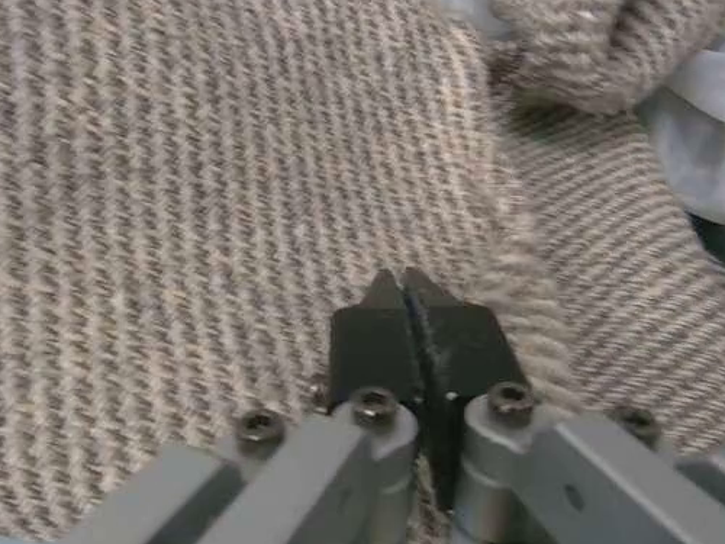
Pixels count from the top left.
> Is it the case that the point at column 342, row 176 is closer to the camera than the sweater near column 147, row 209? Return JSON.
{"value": false}
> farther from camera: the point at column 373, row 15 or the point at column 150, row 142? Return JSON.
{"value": "point at column 373, row 15"}
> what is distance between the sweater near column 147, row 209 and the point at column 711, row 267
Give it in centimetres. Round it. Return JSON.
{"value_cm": 13}
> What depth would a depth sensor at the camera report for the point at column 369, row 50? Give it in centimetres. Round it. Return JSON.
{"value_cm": 13}
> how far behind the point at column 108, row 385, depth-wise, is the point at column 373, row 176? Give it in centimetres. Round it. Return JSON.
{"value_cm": 3}
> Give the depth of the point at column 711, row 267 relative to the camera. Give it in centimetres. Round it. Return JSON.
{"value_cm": 13}
